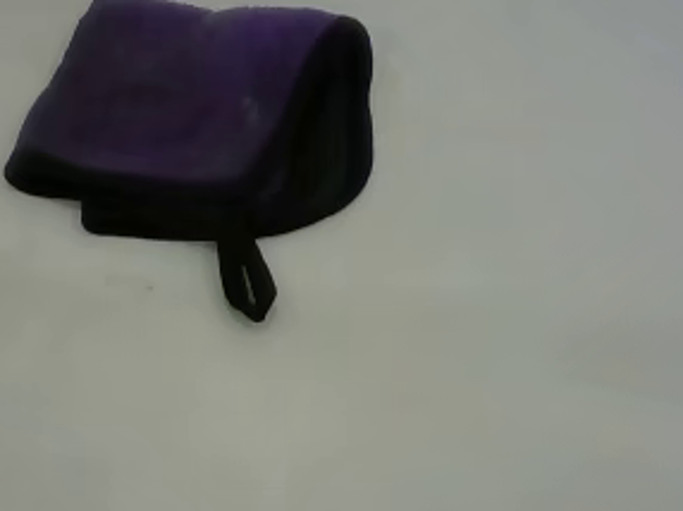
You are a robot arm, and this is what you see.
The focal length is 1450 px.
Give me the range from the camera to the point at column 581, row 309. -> 0.555 meters
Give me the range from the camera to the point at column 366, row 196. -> 0.579 meters
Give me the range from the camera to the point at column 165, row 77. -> 0.594 meters
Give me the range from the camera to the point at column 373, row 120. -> 0.599 meters
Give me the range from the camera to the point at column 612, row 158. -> 0.595 meters
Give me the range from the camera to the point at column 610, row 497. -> 0.512 meters
